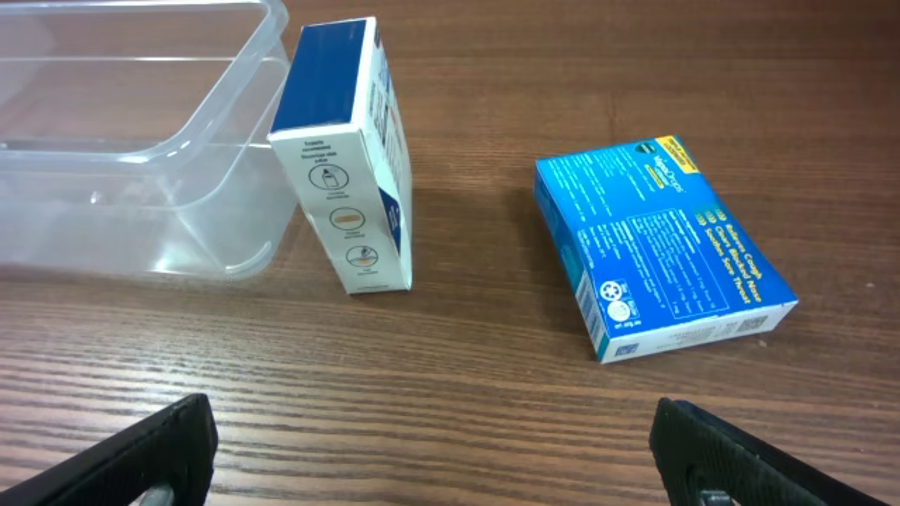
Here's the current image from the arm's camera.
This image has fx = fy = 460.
Question: Report the container at (145, 189)'s offset above or below the gripper's aim line in the gripper frame. Report lengths in inches.
Answer: 0.6 up

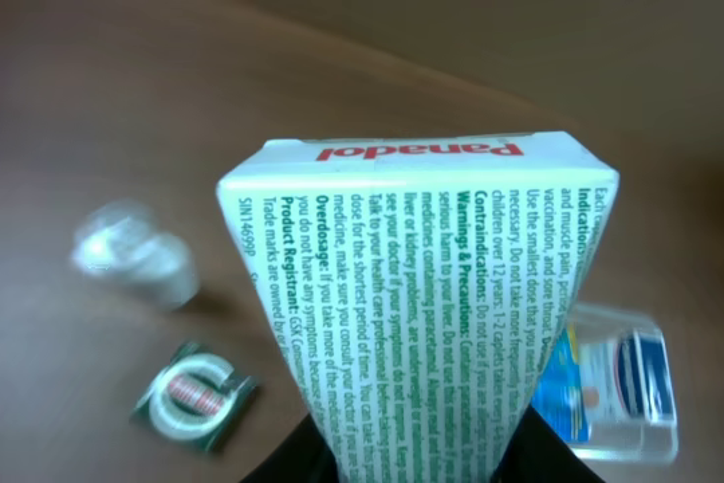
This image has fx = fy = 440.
Question: Report the green square packet's offset above or below the gripper's aim line in the gripper frame. Report lengths in inches.
Answer: 7.2 down

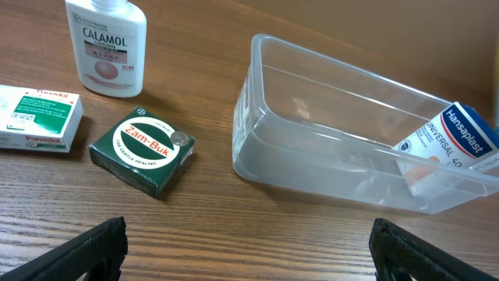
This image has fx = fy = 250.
Question: Report the bottle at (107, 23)'s offset above or below the gripper's aim line in the gripper frame. Report lengths in inches.
Answer: 2.7 up

